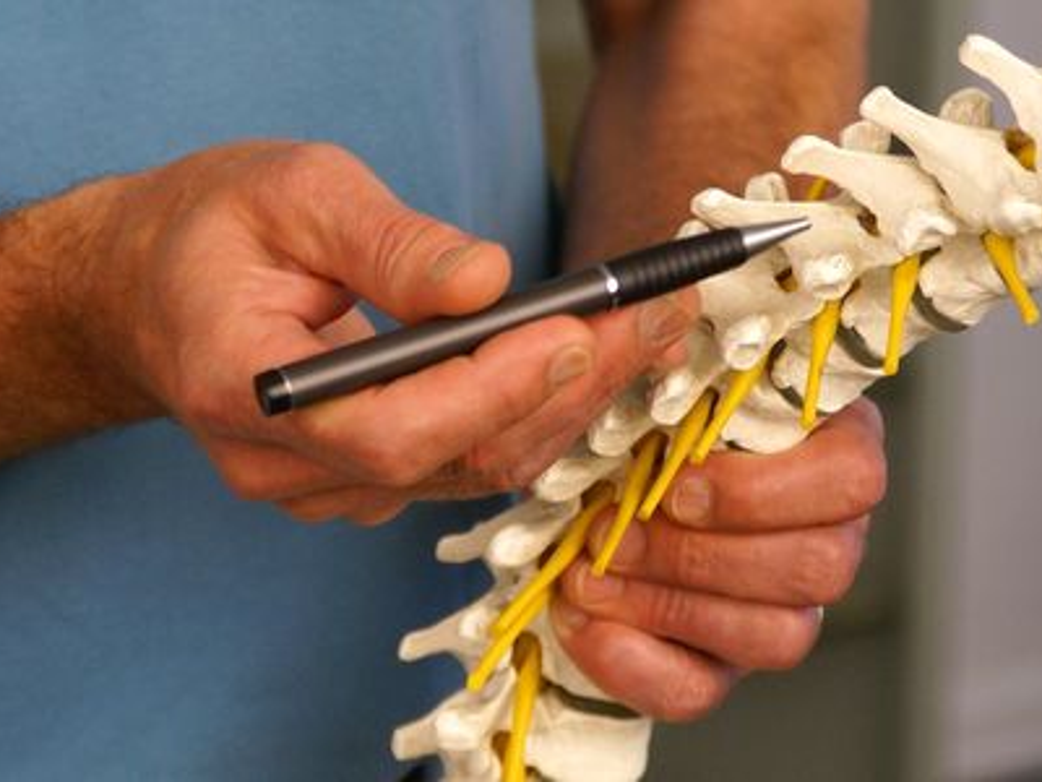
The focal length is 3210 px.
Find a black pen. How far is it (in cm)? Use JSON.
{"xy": [514, 314], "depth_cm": 75.8}
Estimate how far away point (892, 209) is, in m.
0.813
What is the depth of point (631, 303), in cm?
77.1
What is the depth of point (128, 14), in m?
0.927
